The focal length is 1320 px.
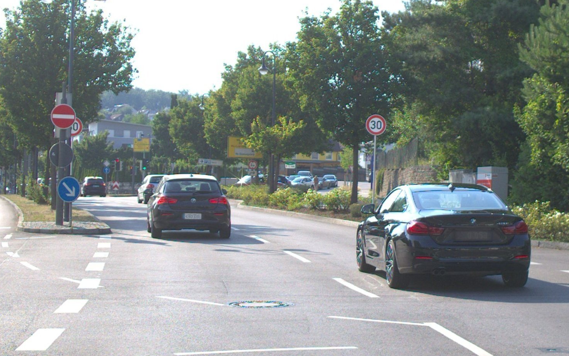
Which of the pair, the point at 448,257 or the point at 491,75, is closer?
the point at 448,257

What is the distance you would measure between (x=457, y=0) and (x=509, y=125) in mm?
6553

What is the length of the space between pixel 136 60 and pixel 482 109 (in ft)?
39.6

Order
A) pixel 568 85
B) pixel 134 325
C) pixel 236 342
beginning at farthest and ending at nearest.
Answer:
pixel 568 85, pixel 134 325, pixel 236 342

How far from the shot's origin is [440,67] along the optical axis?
137ft

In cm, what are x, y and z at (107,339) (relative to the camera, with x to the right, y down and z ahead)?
(-156, 142, 1168)

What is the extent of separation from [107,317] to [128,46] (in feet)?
102

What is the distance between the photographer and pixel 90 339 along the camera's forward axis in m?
11.7

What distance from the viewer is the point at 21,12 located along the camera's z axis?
4504 centimetres

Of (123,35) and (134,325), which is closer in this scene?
(134,325)

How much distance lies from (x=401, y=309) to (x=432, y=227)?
225cm

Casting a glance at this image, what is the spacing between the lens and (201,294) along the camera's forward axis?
16.2m

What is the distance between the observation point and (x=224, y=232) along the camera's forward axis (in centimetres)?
3201

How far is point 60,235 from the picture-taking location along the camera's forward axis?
2939 centimetres

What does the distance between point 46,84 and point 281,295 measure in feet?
91.7

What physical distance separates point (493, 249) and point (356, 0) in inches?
1037

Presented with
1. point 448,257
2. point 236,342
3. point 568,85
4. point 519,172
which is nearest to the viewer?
point 236,342

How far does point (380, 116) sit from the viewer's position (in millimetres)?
38495

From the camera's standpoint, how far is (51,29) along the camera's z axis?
140 ft

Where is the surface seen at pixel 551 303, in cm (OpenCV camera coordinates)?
(312, 146, 1538)

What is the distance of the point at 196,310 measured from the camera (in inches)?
559

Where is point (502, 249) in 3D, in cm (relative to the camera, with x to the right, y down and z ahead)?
(271, 88, 1638)

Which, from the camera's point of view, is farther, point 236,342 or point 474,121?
point 474,121
